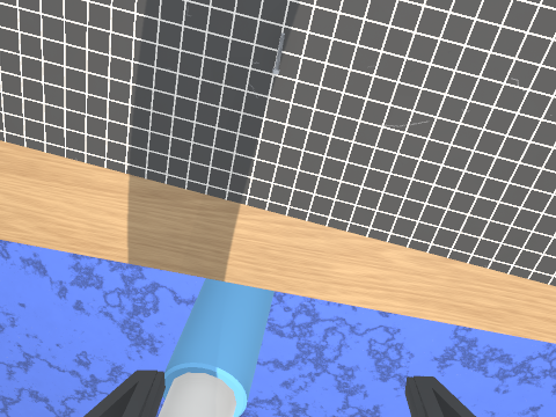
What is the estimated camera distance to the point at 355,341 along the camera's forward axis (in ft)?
5.231

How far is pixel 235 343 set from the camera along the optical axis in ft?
1.760

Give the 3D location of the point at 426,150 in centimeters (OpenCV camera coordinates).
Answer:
(10.9, -4.3, 37.7)

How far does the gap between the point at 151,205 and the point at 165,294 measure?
1229 millimetres

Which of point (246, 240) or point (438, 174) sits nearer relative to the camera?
point (438, 174)

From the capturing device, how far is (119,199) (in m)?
0.444

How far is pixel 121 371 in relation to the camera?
1.830m

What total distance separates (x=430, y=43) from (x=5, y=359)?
2.006m

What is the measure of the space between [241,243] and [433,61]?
0.700ft

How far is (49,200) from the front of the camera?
1.495 feet

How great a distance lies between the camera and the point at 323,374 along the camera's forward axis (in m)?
1.689

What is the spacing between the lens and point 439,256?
42.4 centimetres

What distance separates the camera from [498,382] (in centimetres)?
159.3

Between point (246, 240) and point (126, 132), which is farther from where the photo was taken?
point (246, 240)

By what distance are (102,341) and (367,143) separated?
161.3cm

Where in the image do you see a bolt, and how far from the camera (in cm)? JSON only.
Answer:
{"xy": [279, 53], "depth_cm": 35.4}

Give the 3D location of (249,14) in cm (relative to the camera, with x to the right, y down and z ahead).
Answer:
(-1.9, -13.0, 34.8)

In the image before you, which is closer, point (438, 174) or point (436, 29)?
point (436, 29)
